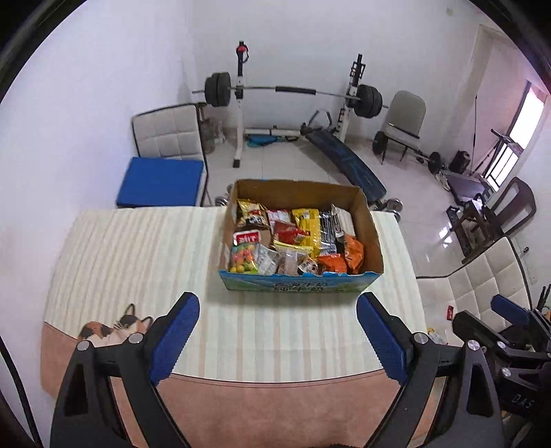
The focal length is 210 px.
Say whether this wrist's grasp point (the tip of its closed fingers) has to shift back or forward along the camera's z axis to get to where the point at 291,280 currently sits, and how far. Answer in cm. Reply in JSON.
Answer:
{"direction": "forward", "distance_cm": 25.1}

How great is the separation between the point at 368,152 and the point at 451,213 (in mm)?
1138

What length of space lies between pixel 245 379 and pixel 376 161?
2.237m

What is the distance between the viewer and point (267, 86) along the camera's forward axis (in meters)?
1.582

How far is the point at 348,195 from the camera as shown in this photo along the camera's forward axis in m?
0.535

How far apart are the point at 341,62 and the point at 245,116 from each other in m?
1.074

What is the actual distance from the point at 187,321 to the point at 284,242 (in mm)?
396

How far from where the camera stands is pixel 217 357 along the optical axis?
383 millimetres

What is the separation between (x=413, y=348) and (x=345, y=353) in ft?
1.324

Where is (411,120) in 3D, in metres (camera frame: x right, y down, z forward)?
(1.356, -1.129, 1.596)

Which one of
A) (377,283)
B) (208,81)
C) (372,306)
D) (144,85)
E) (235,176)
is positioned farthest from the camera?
(235,176)

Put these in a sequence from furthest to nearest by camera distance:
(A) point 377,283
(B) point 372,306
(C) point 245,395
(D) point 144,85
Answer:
(D) point 144,85
(A) point 377,283
(C) point 245,395
(B) point 372,306

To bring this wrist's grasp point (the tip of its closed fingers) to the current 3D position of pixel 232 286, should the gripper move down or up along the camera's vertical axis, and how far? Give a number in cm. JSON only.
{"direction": "down", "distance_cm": 8.3}

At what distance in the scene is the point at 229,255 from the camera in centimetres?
46.7

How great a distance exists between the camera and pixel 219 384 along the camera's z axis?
1.166ft

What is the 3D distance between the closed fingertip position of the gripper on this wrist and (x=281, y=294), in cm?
34.6

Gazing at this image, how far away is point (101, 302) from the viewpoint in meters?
0.413

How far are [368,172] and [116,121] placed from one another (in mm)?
1846

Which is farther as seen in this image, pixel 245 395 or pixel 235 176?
pixel 235 176

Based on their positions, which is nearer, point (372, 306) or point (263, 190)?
point (372, 306)

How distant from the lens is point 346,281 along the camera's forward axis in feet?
1.301

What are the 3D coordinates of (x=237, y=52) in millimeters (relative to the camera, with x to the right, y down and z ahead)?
(-306, -1360, 1151)

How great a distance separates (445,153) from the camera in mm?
2008

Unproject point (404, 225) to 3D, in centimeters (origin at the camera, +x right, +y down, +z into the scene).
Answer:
(106.7, -5.9, 154.8)

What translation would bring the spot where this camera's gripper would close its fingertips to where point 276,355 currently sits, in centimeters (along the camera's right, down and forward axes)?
(-0.3, 22.2, 25.9)

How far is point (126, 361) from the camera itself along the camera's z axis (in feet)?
0.178

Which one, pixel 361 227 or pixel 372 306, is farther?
pixel 361 227
